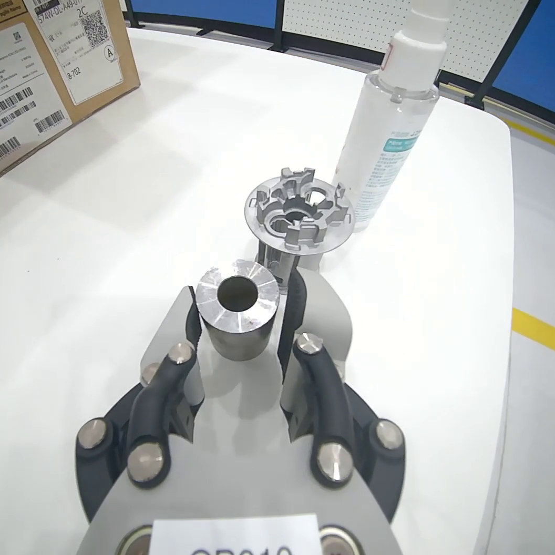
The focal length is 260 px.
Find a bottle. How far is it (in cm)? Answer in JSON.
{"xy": [392, 137], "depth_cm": 13.0}
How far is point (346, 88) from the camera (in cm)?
31.5
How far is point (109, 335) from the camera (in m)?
0.155
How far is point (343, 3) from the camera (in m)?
1.173
